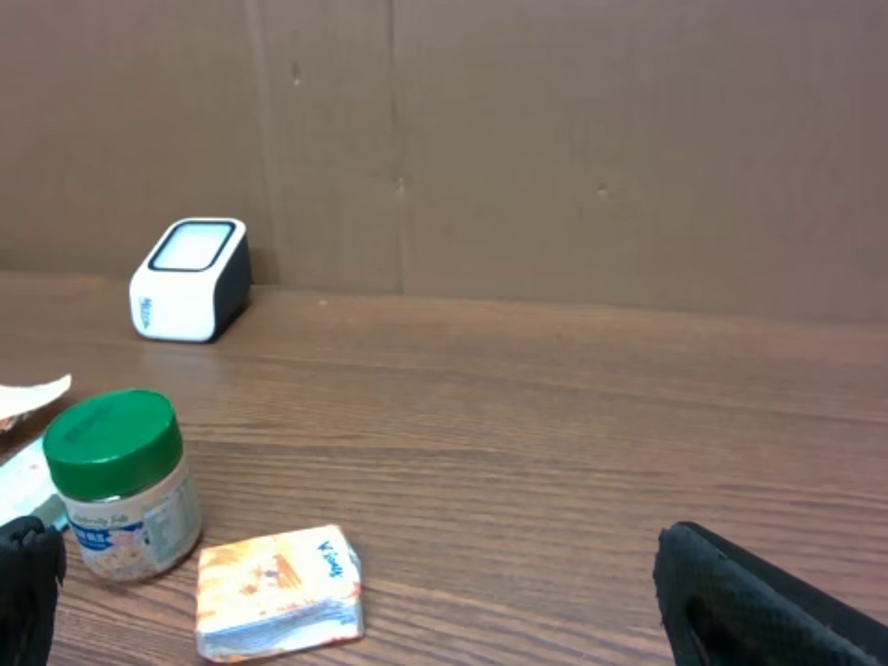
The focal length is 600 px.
Measure the jar for me, longest side. Use cm.
Maybe 10.0 centimetres.
Can I get the width of the white barcode scanner? Use cm.
About 11.5 centimetres.
Which of these is closer to the viewer: the pale green packet or the white barcode scanner?
Looks like the pale green packet.
What's the distance between the jar at (x=119, y=463) and the white barcode scanner at (x=193, y=278)? Use cm.
I get 29.6 centimetres.
